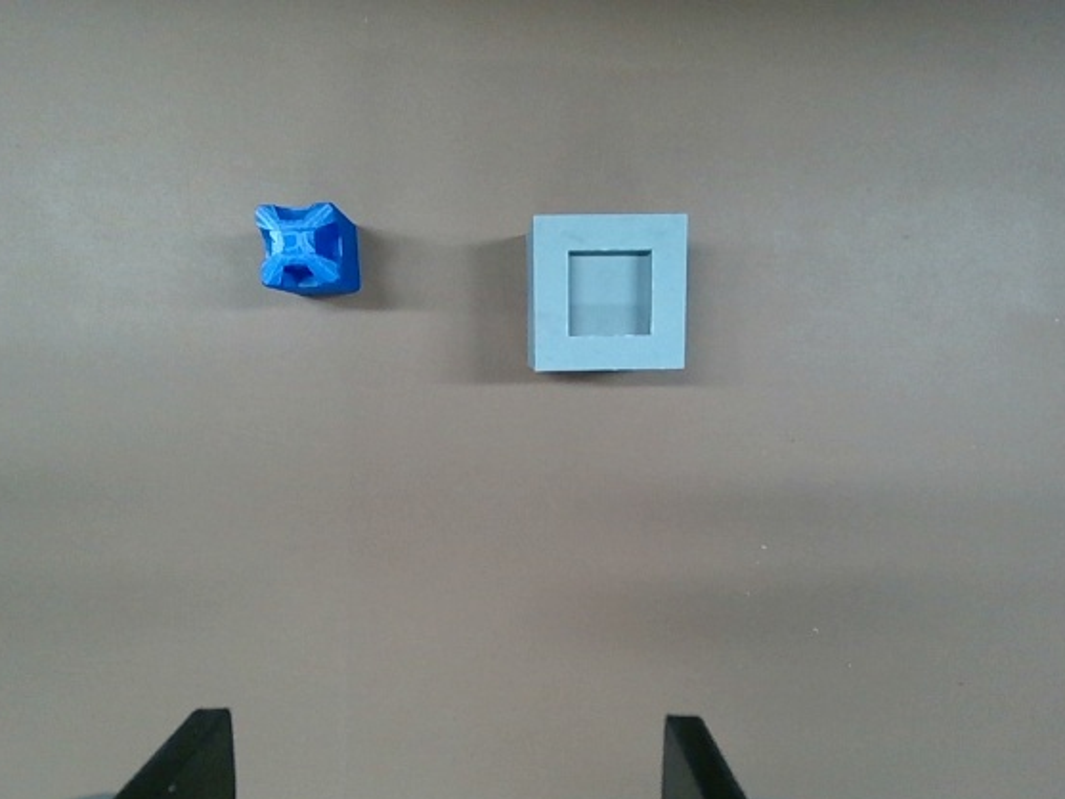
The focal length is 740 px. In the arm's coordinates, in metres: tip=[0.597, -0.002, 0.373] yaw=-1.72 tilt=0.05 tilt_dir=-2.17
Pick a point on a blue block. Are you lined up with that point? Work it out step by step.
Blue block: pixel (607, 272)
Going straight down, the gripper lands at: (474, 457)
Error right in the image ≈ 0.083 m
Error up in the image ≈ 0.120 m
Image right, in the arm's axes = (cos(yaw), sin(yaw)) = (cos(-1.72), sin(-1.72)) = (-0.149, -0.989)
Image up, in the arm's axes = (-sin(yaw), cos(yaw)) = (0.989, -0.149)
Move = error right × image right + error up × image up = 0.083 × (-0.149, -0.989) + 0.120 × (0.989, -0.149) = (0.106, -0.100) m
New position = tip + move = (0.597, -0.002) + (0.106, -0.100) = (0.703, -0.102) m
Length of the move = √(0.106² + (-0.100)²) = 0.146 m
Lined up (within 0.02 m)? 0.146 ≥ 0.02, so no
